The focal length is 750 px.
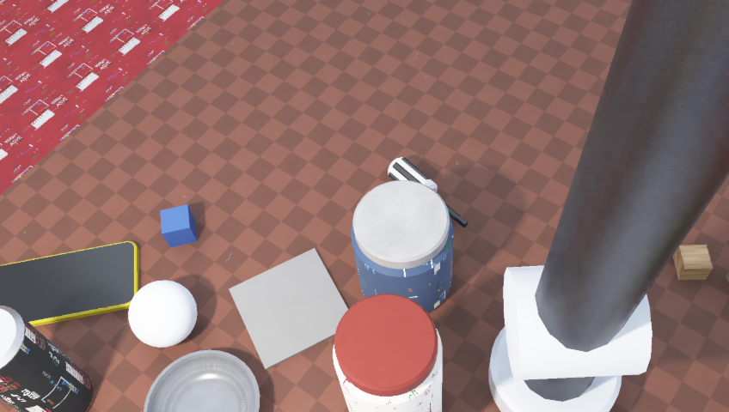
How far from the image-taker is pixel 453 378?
617mm

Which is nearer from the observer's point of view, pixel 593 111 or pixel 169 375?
pixel 169 375

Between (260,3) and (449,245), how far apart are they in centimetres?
44.1

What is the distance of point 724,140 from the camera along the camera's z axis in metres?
0.26

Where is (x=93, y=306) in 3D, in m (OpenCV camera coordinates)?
(-0.243, 0.091, 0.671)

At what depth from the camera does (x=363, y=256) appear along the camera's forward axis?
589 mm

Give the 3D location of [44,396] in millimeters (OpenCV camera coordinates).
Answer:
(-243, 144, 567)

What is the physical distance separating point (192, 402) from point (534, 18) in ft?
1.77

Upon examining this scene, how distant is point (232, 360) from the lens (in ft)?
2.04

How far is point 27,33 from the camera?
2228 millimetres

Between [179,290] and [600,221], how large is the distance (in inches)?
15.77

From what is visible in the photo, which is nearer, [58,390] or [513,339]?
[513,339]

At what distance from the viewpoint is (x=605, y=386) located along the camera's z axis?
0.57m

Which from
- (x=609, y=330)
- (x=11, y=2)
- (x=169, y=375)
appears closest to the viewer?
(x=609, y=330)

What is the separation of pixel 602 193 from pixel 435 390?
0.24 meters

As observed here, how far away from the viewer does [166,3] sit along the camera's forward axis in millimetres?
2251

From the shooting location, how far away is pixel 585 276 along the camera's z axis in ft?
1.25
